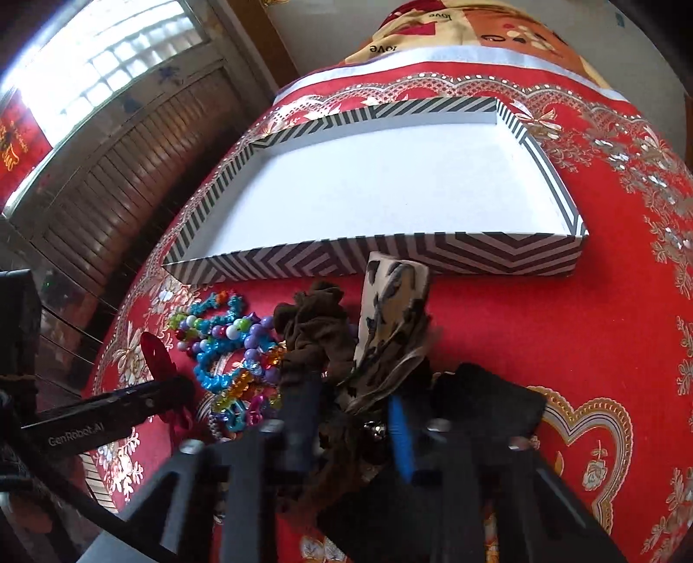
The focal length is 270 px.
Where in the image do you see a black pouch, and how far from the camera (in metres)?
(490,407), 0.089 metres

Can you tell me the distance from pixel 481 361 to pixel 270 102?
2.887 feet

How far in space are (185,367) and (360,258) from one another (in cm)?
16.8

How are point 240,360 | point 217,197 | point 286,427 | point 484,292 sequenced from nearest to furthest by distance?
point 286,427, point 484,292, point 240,360, point 217,197

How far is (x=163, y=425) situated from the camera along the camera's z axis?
6.70 inches

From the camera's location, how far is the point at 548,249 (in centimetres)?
10.8

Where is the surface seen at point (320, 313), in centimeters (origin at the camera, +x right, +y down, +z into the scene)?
(-1.4, 0.3, 12.9)

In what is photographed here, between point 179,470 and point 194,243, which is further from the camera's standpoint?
point 194,243

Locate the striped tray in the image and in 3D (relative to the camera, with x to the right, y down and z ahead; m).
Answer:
(454,255), at (0.056, -0.028, 0.133)

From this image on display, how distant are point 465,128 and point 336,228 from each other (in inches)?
7.73

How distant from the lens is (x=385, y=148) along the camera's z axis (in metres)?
0.24

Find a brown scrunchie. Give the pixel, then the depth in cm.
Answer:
[314,333], 12.4 cm

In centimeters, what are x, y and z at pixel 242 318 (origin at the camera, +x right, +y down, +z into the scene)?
(-8.0, 0.8, 19.1)

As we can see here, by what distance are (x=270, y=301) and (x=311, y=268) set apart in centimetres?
4.3

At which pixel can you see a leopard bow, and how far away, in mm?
[389,316], 91 mm

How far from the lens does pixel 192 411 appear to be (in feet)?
0.54

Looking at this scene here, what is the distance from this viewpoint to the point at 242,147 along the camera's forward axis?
0.42m

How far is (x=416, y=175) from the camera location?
0.679ft

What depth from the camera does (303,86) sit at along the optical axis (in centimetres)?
38.4

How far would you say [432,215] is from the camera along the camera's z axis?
7.04 inches

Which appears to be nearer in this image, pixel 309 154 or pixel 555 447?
pixel 555 447
